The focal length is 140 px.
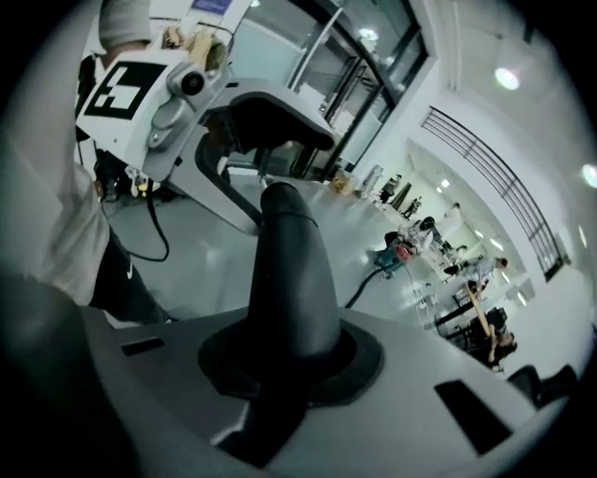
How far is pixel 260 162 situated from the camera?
2.15 metres

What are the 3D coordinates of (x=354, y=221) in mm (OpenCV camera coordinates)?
(1174, -217, 2638)

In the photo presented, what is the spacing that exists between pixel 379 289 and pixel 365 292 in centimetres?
31.2

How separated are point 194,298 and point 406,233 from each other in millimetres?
2634

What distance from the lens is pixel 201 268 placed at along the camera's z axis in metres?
0.94

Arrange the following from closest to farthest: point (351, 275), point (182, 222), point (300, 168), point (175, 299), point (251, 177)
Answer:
point (175, 299) < point (182, 222) < point (351, 275) < point (251, 177) < point (300, 168)

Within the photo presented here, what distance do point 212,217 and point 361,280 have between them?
5.910ft

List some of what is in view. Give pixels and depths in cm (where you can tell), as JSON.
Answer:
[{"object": "vacuum", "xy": [396, 253], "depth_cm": 169.8}, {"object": "hose", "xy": [364, 285], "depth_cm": 146.6}, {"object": "handle", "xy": [290, 281]}]

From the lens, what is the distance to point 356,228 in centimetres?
247.9

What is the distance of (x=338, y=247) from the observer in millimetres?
1811

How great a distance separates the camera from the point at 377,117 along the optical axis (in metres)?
2.61

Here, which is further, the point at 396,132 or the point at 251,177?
the point at 396,132

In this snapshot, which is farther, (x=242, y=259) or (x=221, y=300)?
(x=242, y=259)

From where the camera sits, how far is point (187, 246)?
3.254ft

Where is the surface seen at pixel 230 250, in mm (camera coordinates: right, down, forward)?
(-544, 154, 1158)

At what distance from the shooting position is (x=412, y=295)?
1.82 metres

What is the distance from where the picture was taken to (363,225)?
9.003ft

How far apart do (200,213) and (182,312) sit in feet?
3.05
